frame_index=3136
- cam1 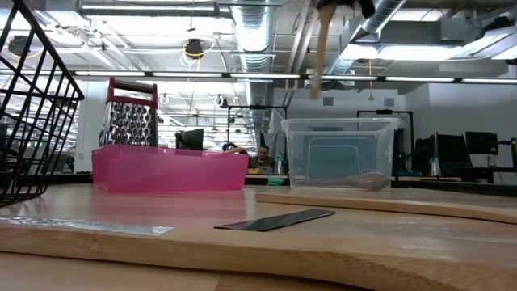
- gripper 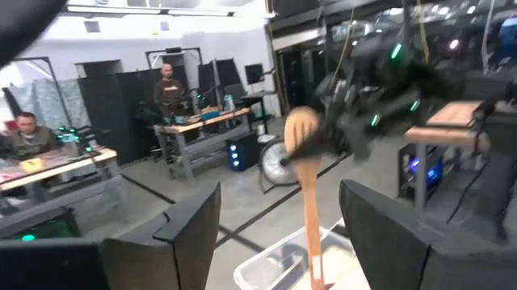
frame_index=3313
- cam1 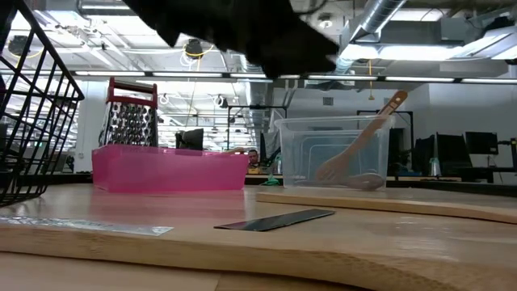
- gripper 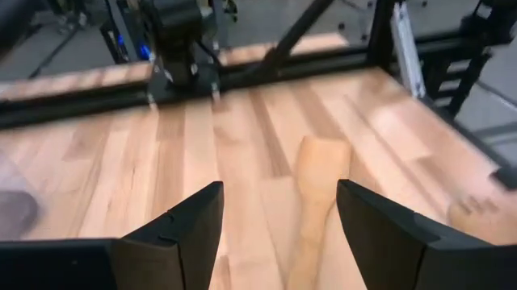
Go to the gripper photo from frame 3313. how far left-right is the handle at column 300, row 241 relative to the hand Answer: Right by 2.9 cm.
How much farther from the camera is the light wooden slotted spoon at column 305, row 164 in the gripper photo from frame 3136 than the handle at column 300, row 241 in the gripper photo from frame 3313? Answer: 12.1 cm.
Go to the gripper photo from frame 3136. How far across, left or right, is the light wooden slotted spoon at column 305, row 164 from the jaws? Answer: Right by 5.3 cm.
